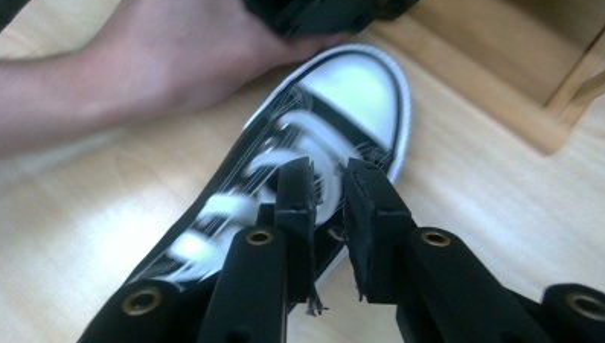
1. depth of the spot at pixel (357, 333)
Tell me briefly.
Maybe 19.1 centimetres.
2. For this image, determine the depth of the spot at pixel (124, 51). Answer in a sentence.
It's roughly 14.9 centimetres from the lens.
3. Which is closer to the camera if you compare the spot at pixel (392, 76) and the spot at pixel (176, 168)? Tell me briefly.
The spot at pixel (392, 76), I think.
4. In this image, which is closer: the spot at pixel (35, 86) or the spot at pixel (38, 31)? Answer in a sentence.
That's the spot at pixel (35, 86).
